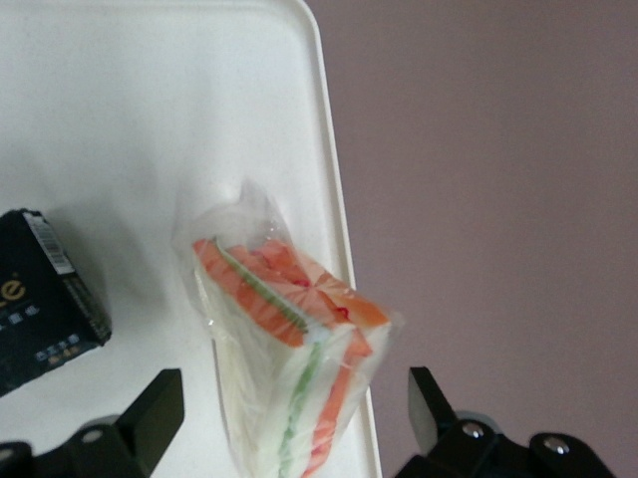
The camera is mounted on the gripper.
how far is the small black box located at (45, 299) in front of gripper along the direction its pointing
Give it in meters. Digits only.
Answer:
0.018
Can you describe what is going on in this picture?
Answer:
A robot gripper's two dark fingers reach in from the bottom of a view looking down at a pale tray on a plain mauve-brown surface. A clear plastic wrapped item with orange, white and green bands lies at the tray's right edge, and a dark printed package sits at the left.
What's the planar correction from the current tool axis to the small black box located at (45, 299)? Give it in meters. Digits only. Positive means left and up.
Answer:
0.115, 0.024
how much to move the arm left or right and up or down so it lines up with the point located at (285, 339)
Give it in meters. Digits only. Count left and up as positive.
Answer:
0.003, 0.022
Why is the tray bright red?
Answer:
It isn't red; it's off-white.
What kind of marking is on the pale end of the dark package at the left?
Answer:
A barcode
